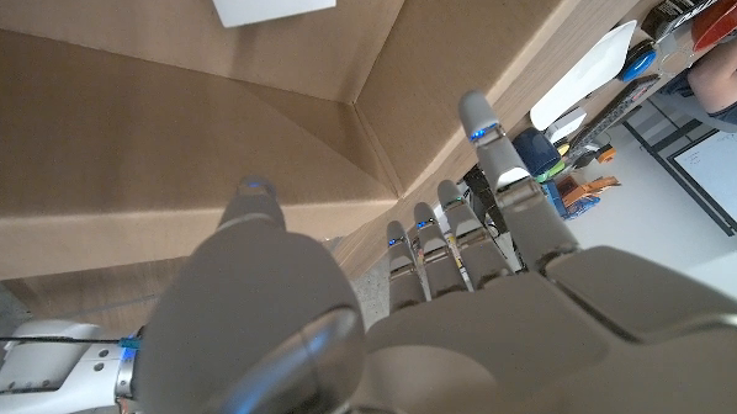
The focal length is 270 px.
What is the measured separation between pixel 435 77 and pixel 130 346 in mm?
410

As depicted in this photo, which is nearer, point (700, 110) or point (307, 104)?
point (307, 104)

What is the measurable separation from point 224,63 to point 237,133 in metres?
0.068

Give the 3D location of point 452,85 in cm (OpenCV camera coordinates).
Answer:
(7.2, -9.3, 23.3)

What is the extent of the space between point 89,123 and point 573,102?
84.4 cm

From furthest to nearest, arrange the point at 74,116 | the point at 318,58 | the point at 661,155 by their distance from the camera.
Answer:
the point at 661,155 → the point at 318,58 → the point at 74,116

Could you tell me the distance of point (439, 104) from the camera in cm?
24.5

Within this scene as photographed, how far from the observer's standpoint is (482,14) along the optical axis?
8.23 inches

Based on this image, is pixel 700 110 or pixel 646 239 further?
pixel 646 239

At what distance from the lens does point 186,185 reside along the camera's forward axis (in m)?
0.182

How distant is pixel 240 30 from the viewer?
0.235 meters

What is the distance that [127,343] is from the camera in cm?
30.3

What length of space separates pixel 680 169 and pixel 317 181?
1.953 meters

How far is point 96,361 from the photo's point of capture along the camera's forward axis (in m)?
0.288

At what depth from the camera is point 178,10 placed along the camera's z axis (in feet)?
0.687

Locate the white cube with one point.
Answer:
(272,3)

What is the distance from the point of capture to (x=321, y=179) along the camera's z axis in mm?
246

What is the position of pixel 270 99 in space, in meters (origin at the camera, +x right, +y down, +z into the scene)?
(-0.094, -0.095, 0.275)
